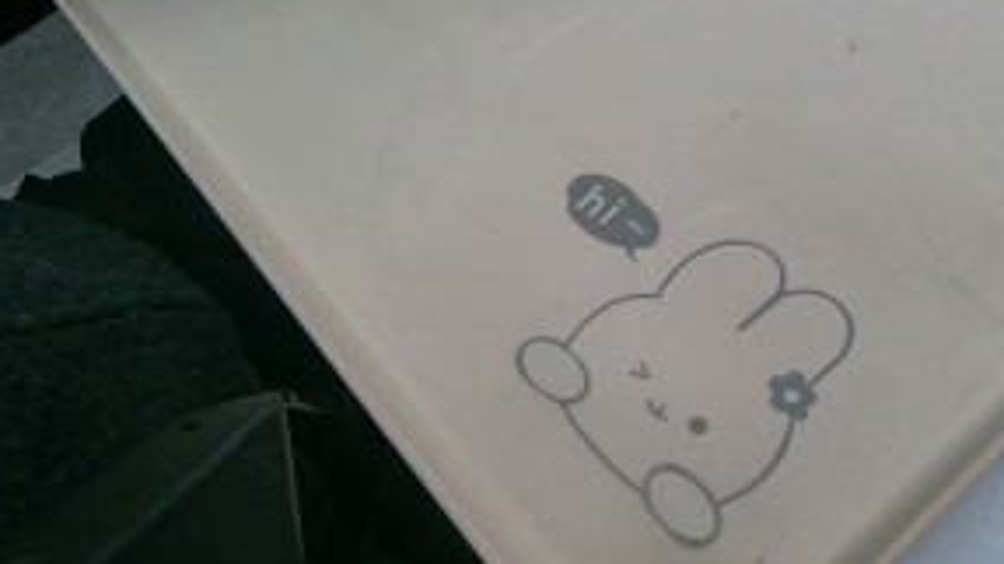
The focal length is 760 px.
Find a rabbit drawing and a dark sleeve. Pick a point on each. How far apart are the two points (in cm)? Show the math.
Rabbit drawing: at (690, 376), depth ≈ 18.7 cm
Dark sleeve: at (15, 338), depth ≈ 18.7 cm
Offset across the image ≈ 16.7 cm
Depth offset = 18.7 - 18.7 = 0.0 cm
Total distance = √(offset across the image² + depth offset²) = √(16.7² + 0.0²) = 16.7 cm
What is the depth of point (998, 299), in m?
0.188
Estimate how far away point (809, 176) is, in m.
0.210
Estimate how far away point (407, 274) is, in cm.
21.1
